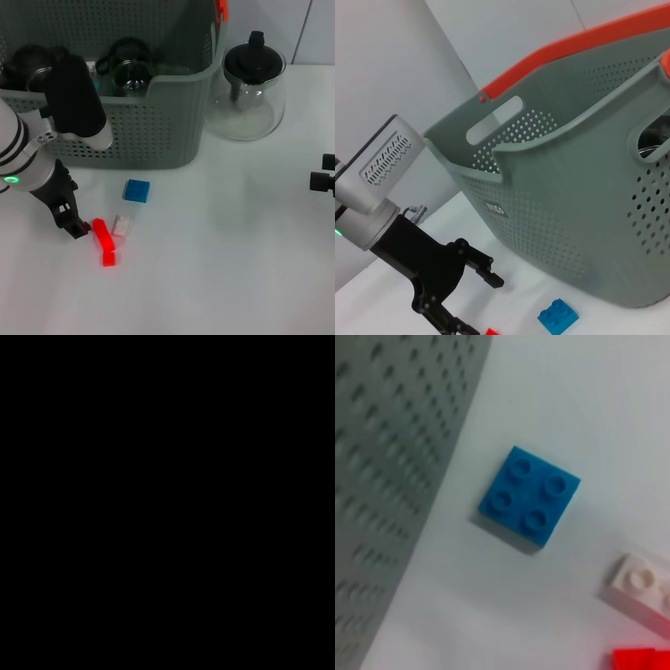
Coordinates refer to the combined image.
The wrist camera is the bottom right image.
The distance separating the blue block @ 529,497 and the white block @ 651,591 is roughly 2 inches.
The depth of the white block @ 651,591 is 8 inches.
